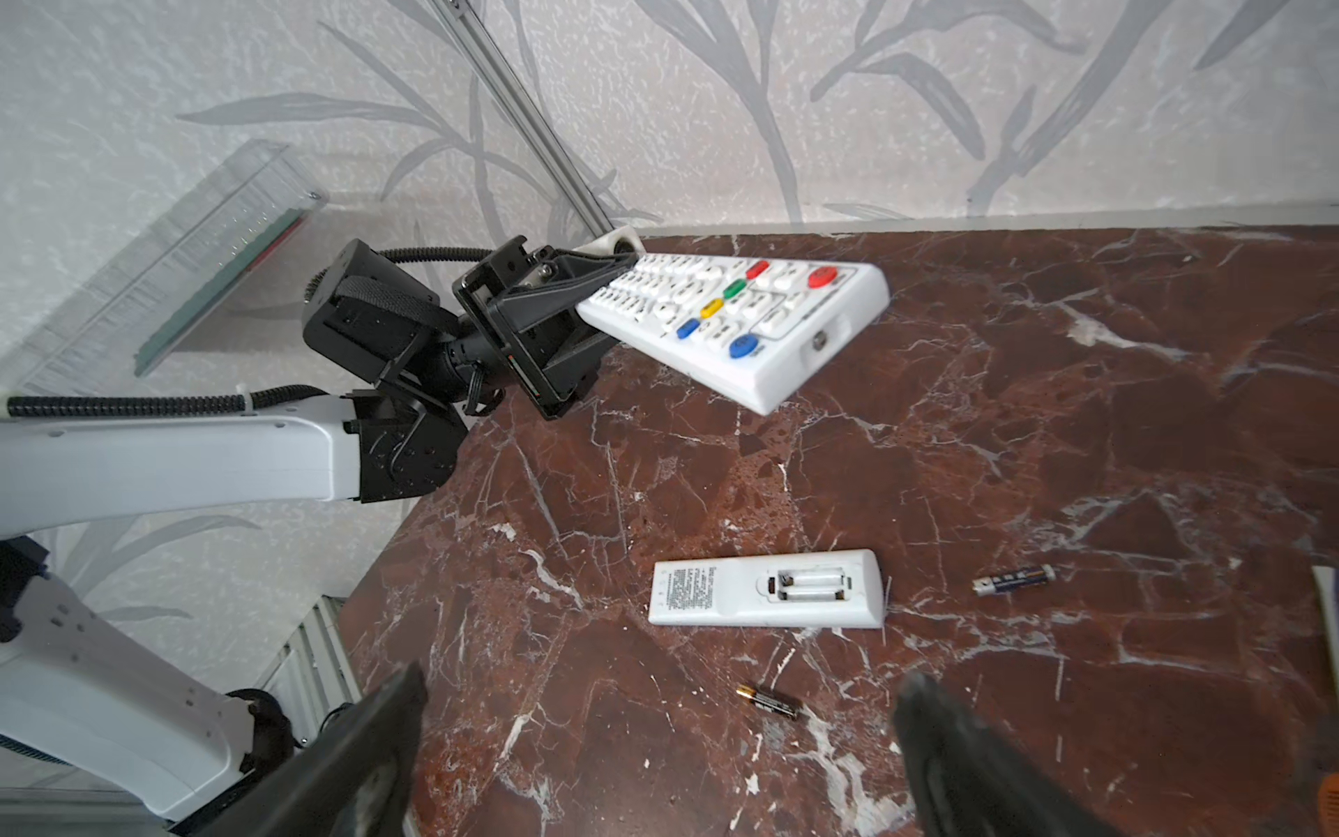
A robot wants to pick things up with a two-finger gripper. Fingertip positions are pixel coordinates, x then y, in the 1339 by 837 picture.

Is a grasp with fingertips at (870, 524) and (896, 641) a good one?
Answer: No

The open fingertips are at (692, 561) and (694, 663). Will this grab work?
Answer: No

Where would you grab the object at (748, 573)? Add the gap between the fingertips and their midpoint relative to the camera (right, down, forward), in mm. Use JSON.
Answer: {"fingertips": [[757, 643], [759, 548]], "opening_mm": 69, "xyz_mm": [84, 127, 374]}

